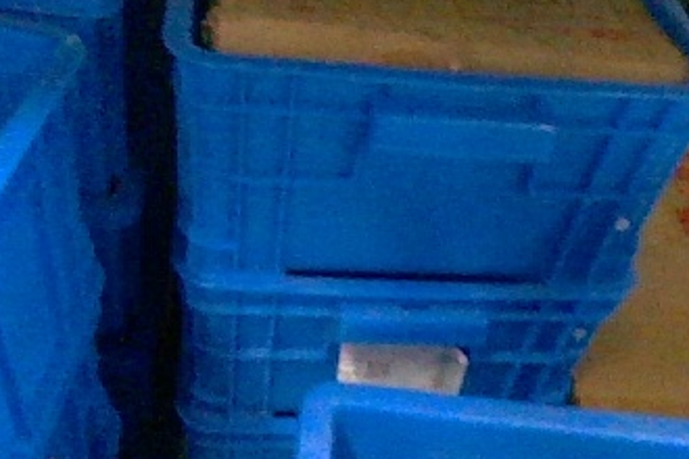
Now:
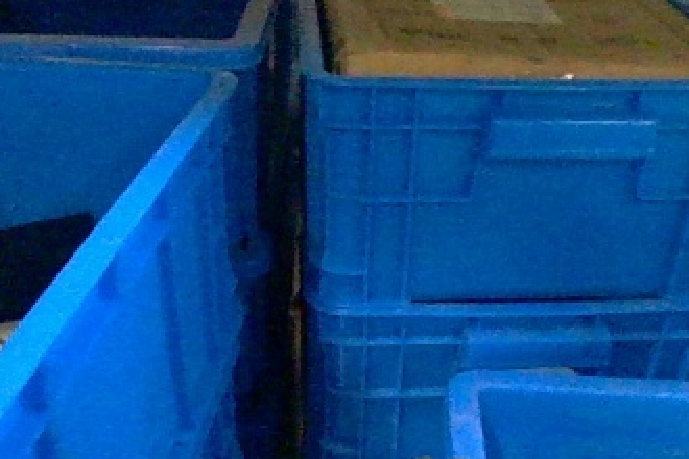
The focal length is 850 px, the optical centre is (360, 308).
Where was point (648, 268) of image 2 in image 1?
[532, 255]
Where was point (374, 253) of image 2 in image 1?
[246, 229]
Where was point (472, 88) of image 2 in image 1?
[356, 79]
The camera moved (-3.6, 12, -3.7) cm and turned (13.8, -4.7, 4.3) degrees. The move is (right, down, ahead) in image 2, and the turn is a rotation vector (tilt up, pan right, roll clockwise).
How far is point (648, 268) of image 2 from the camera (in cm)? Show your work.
In image 1: (532, 255)
Lens distortion: small
With the camera's turn undone = (532, 255) rotated by (-13.8, 4.7, -4.3) degrees = (612, 446)
Disparity in y = 446 - 268 = 178 px
Pixels from centre = 446 - 308 = 138 px
Depth = (focal length * move down - pixels from centre * move ahead) / disparity = (850 * 12 - 138 * (-3.7)) / 178 = (10200 - (-510.6)) / 178 = 10710.6 / 178 = 60.2 cm
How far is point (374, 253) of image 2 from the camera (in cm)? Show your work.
In image 1: (246, 229)
Lens distortion: small
With the camera's turn undone = (246, 229) rotated by (-13.8, 4.7, -4.3) degrees = (318, 441)
Disparity in y = 441 - 253 = 188 px
Pixels from centre = 441 - 308 = 133 px
Depth = (focal length * move down - pixels from centre * move ahead) / disparity = (850 * 12 - 133 * (-3.7)) / 188 = (10200 - (-492.1)) / 188 = 10692.1 / 188 = 56.9 cm
